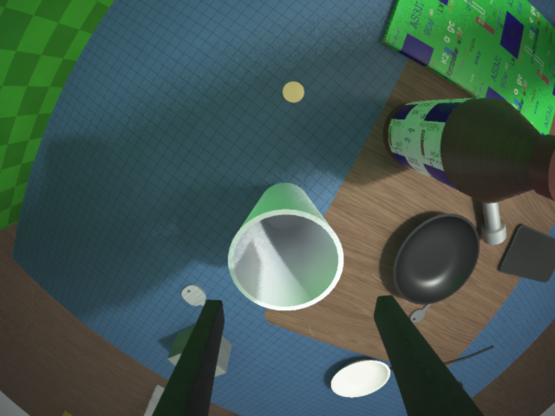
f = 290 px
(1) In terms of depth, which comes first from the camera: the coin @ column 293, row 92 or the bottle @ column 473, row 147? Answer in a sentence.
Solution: Depth-wise, of the coin @ column 293, row 92 and the bottle @ column 473, row 147, the nearer is the bottle.
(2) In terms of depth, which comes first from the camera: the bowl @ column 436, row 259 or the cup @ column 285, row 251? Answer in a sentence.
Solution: Depth-wise, of the bowl @ column 436, row 259 and the cup @ column 285, row 251, the nearer is the cup.
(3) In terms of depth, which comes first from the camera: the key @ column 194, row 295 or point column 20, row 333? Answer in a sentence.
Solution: Depth-wise, of the key @ column 194, row 295 and point column 20, row 333, the nearer is the key @ column 194, row 295.
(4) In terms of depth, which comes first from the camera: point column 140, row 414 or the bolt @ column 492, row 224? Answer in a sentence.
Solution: Depth-wise, of point column 140, row 414 and the bolt @ column 492, row 224, the nearer is the bolt @ column 492, row 224.
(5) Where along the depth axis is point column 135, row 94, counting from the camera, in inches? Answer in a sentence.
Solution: Point column 135, row 94 sits 9.6 inches from the camera.
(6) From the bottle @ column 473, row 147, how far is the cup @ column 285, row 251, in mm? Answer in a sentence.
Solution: The estimated distance from the cup @ column 285, row 251 to the bottle @ column 473, row 147 is 167 millimeters.
